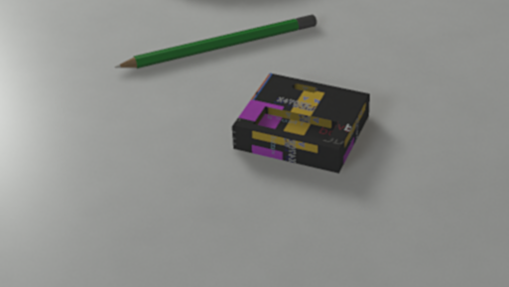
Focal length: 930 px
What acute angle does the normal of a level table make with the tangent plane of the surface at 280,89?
~90 deg
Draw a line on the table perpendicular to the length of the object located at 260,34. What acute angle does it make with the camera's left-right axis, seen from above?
~70 deg
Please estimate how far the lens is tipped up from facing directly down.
~51 deg
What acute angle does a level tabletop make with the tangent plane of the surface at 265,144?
~90 deg
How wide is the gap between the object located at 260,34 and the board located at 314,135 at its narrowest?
~56 mm
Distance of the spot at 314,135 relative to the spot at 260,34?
~116 mm
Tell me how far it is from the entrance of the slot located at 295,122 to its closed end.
~5 mm
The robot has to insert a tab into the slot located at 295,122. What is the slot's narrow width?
~17 mm
